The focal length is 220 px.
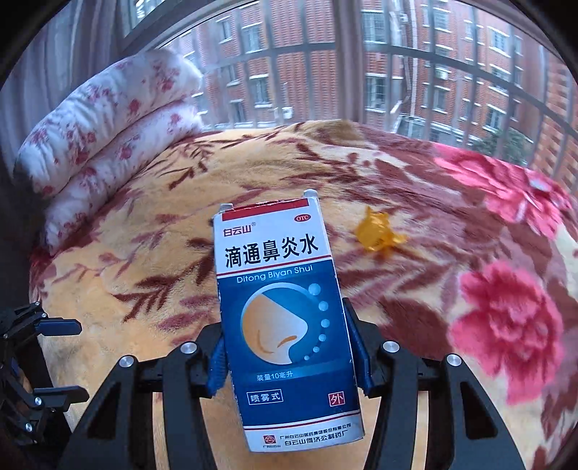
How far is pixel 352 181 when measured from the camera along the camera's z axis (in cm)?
30.0

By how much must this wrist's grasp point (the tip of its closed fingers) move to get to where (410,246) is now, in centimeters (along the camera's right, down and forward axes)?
(12.7, -4.2, 8.5)

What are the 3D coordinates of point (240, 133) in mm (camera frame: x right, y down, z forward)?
(-130, -303, 502)

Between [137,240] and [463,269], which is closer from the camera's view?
[463,269]

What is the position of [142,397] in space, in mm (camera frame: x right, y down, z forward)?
(-54, 53, 54)

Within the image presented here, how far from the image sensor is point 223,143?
45.6 cm

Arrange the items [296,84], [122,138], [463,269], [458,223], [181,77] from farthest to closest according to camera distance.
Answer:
[296,84], [181,77], [122,138], [458,223], [463,269]

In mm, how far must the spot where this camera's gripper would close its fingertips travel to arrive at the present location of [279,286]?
44

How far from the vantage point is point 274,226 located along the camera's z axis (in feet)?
0.331

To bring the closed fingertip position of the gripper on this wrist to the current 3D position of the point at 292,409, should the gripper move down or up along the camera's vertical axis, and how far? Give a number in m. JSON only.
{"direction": "down", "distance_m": 0.028}

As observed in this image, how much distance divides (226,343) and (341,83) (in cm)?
49.3

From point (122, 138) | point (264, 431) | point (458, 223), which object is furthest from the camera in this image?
point (122, 138)

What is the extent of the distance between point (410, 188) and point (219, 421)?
1.149ft

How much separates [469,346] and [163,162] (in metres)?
0.605

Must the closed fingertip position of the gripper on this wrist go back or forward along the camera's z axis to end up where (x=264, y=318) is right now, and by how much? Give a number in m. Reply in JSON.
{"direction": "back", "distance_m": 0.042}

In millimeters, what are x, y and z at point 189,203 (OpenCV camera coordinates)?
(-152, -71, 301)

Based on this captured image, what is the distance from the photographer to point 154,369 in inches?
2.59

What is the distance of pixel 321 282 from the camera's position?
3.58 inches

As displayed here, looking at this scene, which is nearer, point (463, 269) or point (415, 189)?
point (463, 269)

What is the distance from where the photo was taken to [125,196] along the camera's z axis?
1.184ft

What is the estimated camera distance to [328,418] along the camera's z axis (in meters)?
0.072

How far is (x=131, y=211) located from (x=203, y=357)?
0.366 metres

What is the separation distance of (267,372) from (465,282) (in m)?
0.212

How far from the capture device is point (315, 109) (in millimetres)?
533

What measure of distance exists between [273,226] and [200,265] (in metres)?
0.158

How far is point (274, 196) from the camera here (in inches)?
11.43
